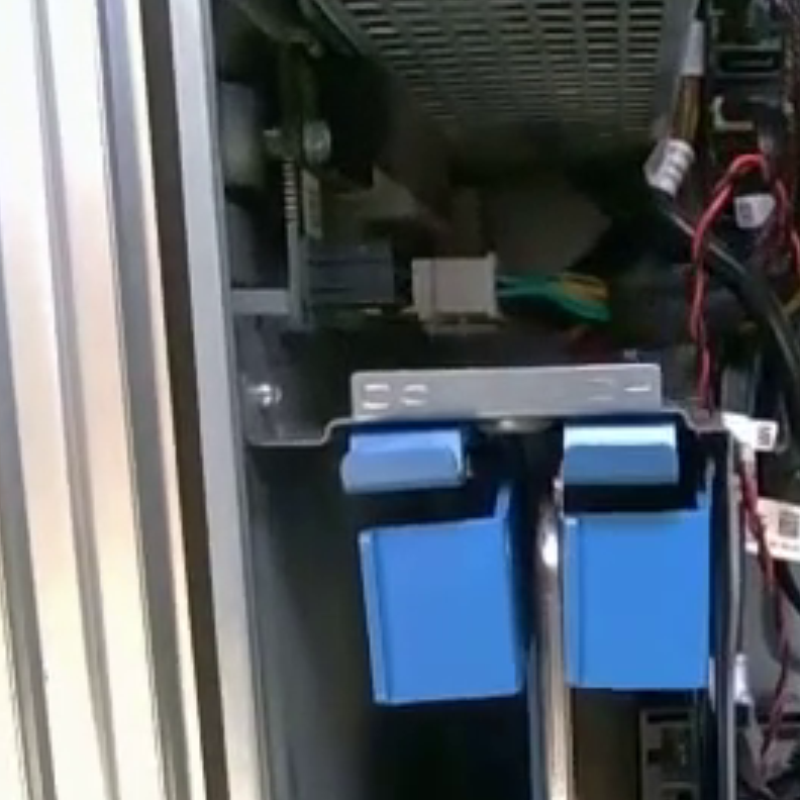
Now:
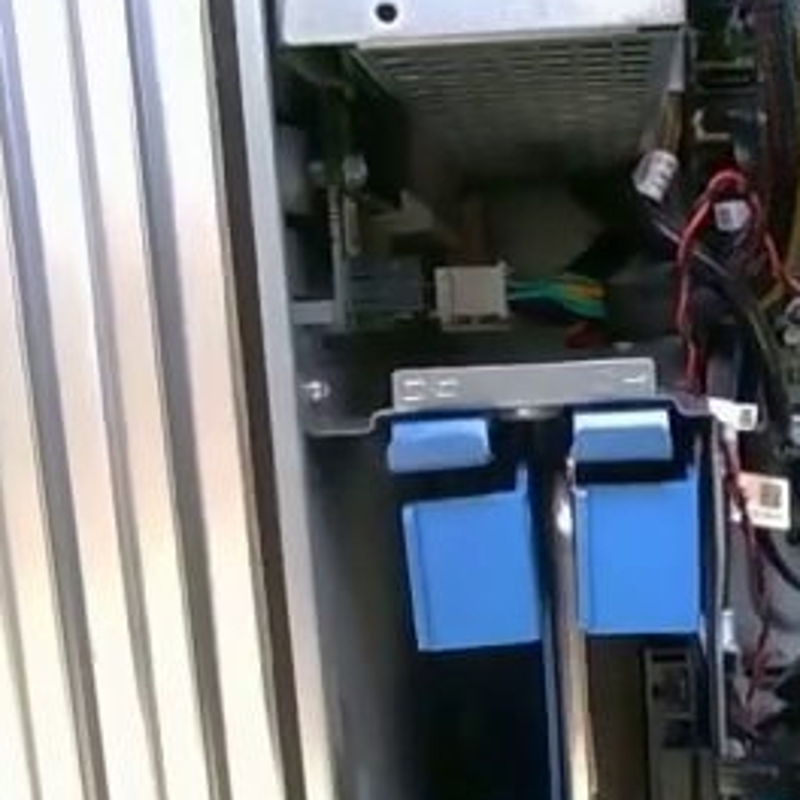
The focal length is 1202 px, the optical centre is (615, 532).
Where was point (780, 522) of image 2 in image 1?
[798, 554]
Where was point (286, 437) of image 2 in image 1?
[218, 446]
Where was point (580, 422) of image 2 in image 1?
[571, 437]
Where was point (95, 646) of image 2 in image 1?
[48, 671]
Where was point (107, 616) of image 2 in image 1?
[61, 638]
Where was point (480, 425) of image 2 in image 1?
[454, 438]
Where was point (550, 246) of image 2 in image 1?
[553, 247]
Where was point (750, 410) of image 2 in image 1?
[768, 428]
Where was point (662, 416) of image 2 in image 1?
[668, 432]
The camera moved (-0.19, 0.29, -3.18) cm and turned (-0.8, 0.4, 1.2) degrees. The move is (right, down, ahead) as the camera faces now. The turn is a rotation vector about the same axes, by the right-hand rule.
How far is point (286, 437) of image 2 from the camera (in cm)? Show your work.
Match in image 1: (218, 446)
Lens distortion: small
Corrected for the turn = (218, 446) rotated by (0.8, -0.4, -1.2) degrees = (206, 437)
Shift in x = 206 - 286 = -80 px
Pixels from centre = 206 - 615 = -409 px
Depth = (focal length · move right - pixels from centre · move ahead) / shift = (1202 · (-0.19) - (-409) · (-3.18)) / (-80) = (-228.38 - 1300.62) / (-80) = -1529 / (-80) = 19.1 cm
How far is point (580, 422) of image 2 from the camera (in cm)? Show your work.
Match in image 1: (571, 437)
Lens distortion: small
Corrected for the turn = (571, 437) rotated by (0.8, -0.4, -1.2) degrees = (560, 421)
Shift in x = 560 - 580 = -20 px
Pixels from centre = 560 - 615 = -55 px
Depth = (focal length · move right - pixels from centre · move ahead) / shift = (1202 · (-0.19) - (-55) · (-3.18)) / (-20) = (-228.38 - 174.9) / (-20) = -403.28 / (-20) = 20.2 cm
